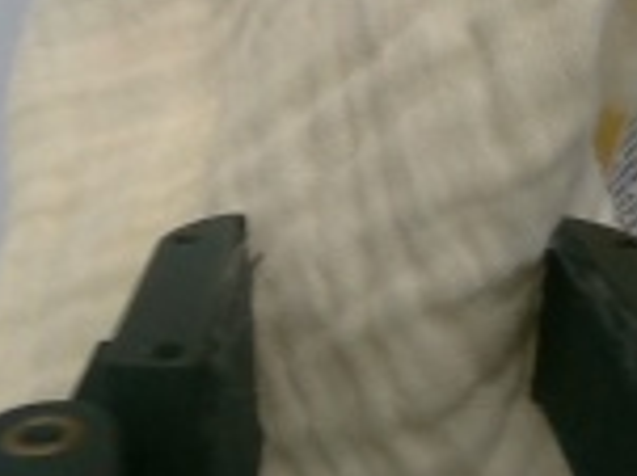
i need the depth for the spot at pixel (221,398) About 3.2 in from the camera.
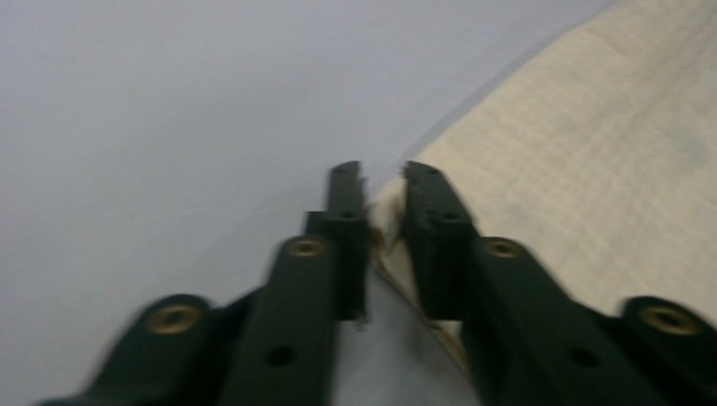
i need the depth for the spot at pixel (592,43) About 6.9 in from the camera.
